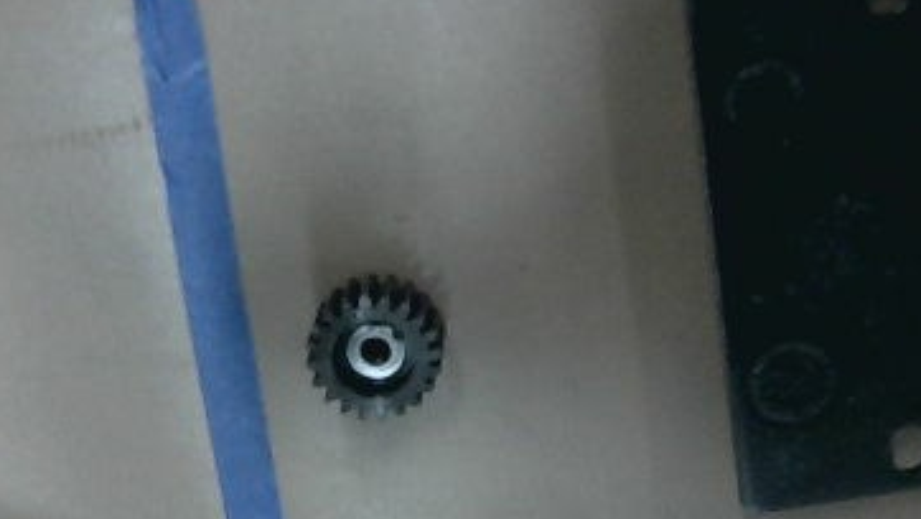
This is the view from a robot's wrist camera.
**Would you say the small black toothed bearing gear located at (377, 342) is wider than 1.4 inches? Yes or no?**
No.

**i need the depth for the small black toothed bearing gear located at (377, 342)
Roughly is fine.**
7 inches.

